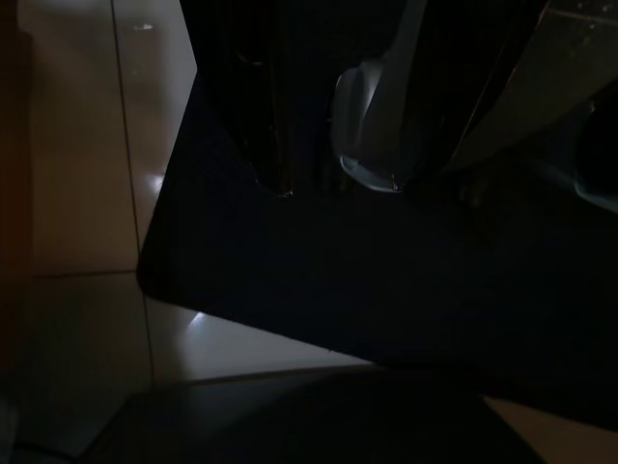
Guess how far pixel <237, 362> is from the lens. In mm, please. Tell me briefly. Estimated at 691mm.
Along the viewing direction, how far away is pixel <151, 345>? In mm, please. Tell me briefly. 666mm from the camera.
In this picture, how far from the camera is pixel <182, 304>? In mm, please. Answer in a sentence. The camera is 664mm from pixel <182, 304>.
